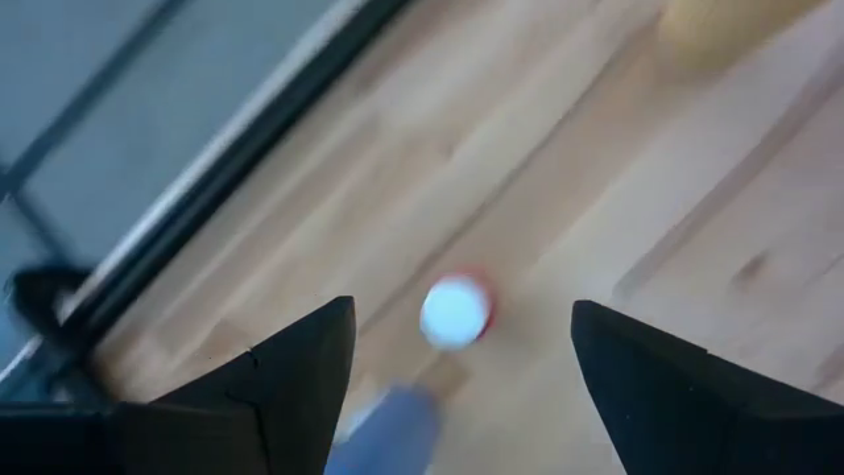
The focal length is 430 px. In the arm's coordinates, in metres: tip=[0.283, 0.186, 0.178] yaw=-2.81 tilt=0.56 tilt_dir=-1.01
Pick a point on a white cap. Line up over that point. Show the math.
White cap: pixel (455, 308)
Going straight down, the gripper lands at: (474, 319)
Error right in the image ≈ -0.008 m
Error up in the image ≈ 0.005 m
Image right, in the arm's axes = (cos(yaw), sin(yaw)) = (cos(-2.81), sin(-2.81)) = (-0.946, -0.326)
Image up, in the arm's axes = (-sin(yaw), cos(yaw)) = (0.326, -0.946)
Move = error right × image right + error up × image up = -0.008 × (-0.946, -0.326) + 0.005 × (0.326, -0.946) = (0.009, -0.002) m
Goal = tip + move = (0.283, 0.186) + (0.009, -0.002) = (0.292, 0.184) m
Distance to move = √(0.009² + (-0.002)²) = 0.009 m
Already lined up (within 0.02 m)? 0.009 < 0.02, so yes
